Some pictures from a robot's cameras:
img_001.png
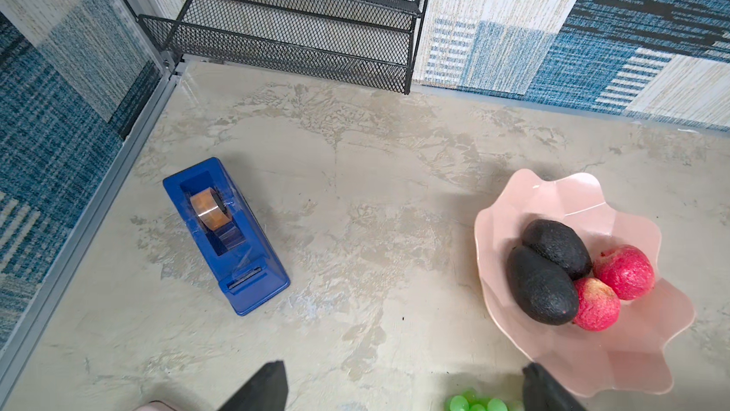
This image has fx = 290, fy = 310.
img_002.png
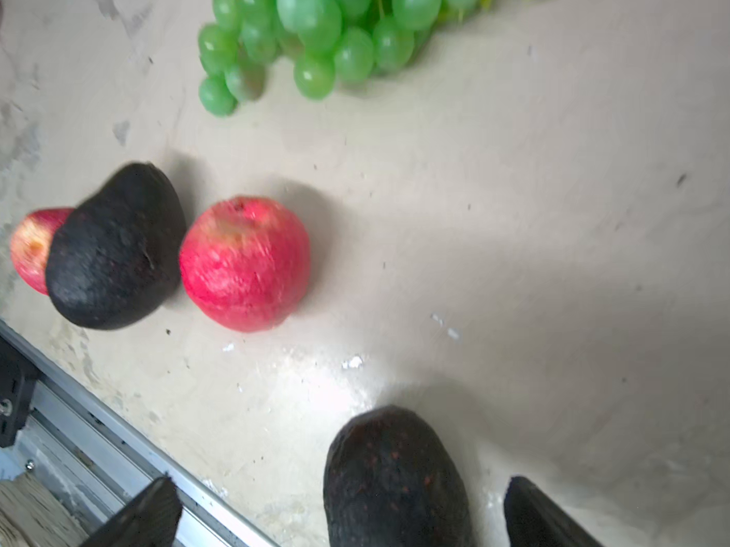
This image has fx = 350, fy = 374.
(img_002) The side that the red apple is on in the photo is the left.
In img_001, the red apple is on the right.
